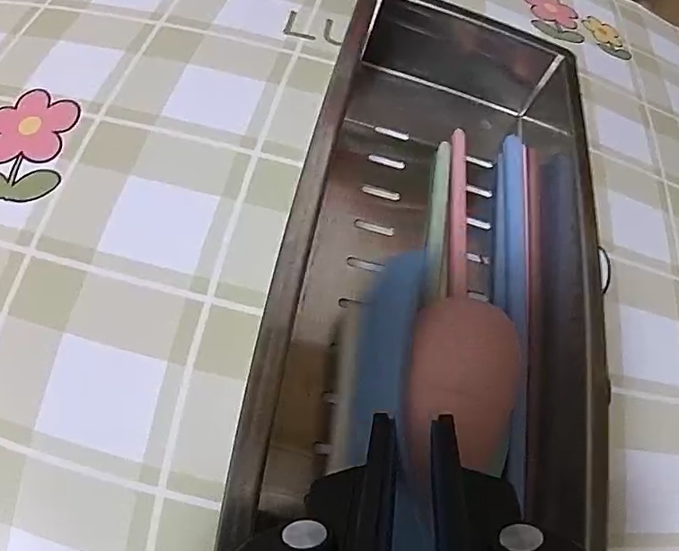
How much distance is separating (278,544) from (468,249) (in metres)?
0.143

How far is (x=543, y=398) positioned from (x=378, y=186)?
0.098 m

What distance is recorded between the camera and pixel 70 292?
0.534 ft

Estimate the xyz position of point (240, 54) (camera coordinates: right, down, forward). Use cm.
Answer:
(-4.5, -9.5, 22.4)

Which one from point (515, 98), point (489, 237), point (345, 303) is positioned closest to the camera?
point (345, 303)

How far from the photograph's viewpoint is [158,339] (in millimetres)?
162

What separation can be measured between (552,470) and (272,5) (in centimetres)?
23.2

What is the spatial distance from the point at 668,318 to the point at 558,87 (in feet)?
0.362

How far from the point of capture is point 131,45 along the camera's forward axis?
215 mm

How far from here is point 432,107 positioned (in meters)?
0.232

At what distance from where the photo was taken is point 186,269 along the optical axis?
17.5 centimetres

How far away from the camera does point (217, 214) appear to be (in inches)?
7.34

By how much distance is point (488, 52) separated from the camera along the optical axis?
218mm

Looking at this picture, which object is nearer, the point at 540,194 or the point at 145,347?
the point at 145,347

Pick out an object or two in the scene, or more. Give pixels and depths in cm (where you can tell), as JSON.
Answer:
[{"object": "pink spoon", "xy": [467, 364], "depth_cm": 14.7}, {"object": "blue spoon", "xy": [392, 309], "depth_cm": 14.9}, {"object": "long steel tray", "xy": [316, 228]}]

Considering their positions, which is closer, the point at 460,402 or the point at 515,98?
the point at 460,402

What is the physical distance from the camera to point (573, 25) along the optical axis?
0.302 m

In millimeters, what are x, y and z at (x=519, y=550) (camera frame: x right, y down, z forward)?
(26, 41, 72)
